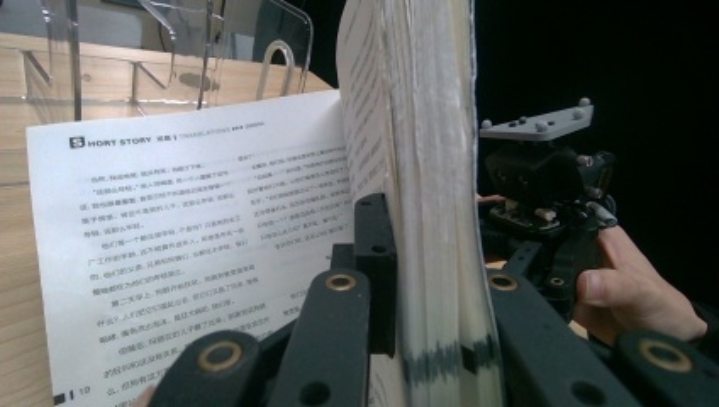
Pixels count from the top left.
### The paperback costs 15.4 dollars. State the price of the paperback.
The paperback costs 15.4 dollars.

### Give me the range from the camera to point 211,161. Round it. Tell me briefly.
Point 211,161 sits about 21 centimetres away.

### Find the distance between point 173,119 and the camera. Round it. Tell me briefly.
21 centimetres.

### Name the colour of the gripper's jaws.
The gripper's jaws are black.

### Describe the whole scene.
A black gripper holds a thick section of pages of an open book, with a printed page lying to the left. Behind it are a light wooden surface and some clear plastic items. On the right, a hand is beside another black device with a pale bracket on top, against a dark background.

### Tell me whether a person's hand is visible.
Yes, on the right.

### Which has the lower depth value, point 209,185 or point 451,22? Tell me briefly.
Closer: point 451,22

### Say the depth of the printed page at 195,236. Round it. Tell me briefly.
Approximately 20 centimetres.

